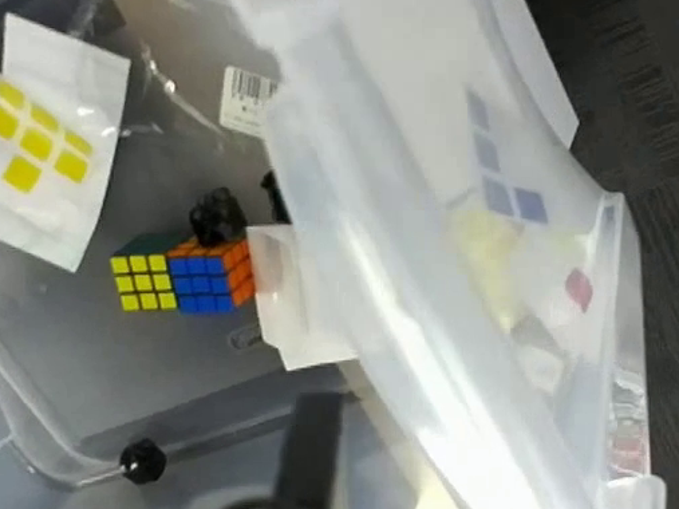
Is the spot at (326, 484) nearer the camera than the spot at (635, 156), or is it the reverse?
spot at (326, 484)
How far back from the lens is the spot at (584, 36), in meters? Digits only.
1.3
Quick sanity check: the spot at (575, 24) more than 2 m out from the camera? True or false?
False.
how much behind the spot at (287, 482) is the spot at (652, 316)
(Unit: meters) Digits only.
1.3
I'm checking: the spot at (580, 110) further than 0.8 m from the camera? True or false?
True.
